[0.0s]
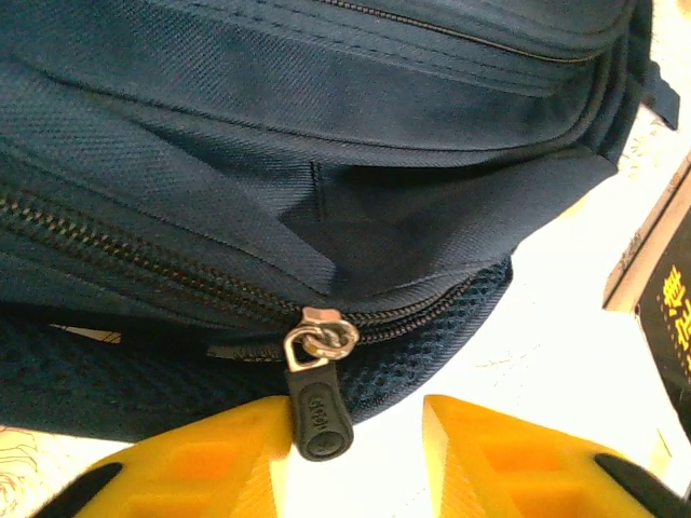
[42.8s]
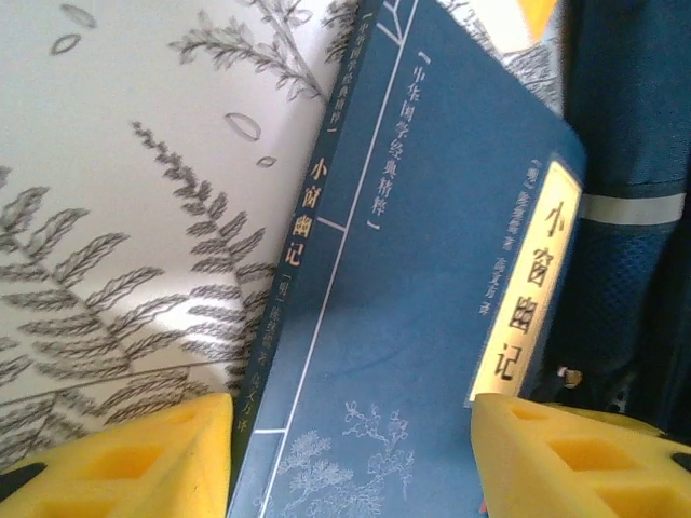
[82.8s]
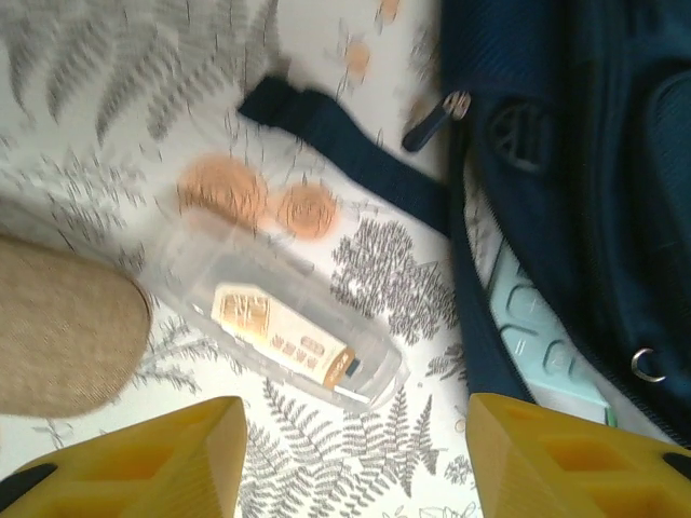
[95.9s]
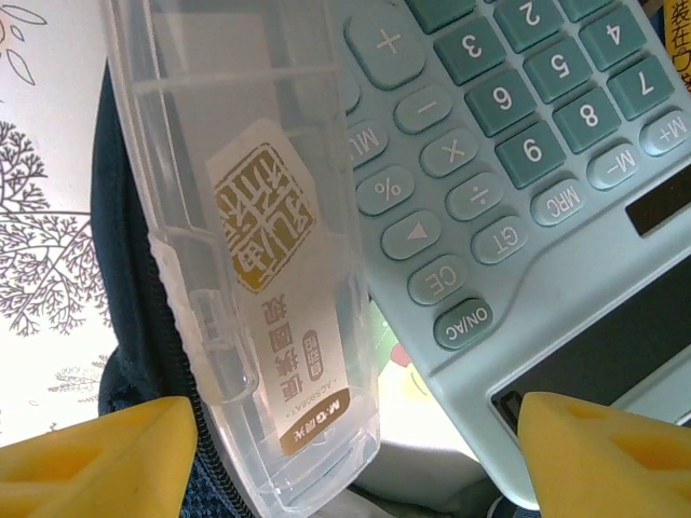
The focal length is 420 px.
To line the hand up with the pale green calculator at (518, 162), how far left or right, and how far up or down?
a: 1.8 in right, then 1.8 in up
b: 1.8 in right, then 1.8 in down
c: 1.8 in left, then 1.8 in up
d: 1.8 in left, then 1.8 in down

a

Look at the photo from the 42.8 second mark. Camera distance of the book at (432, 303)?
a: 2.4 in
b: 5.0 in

b

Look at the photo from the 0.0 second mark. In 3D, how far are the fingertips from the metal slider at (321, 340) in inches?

0.8 in

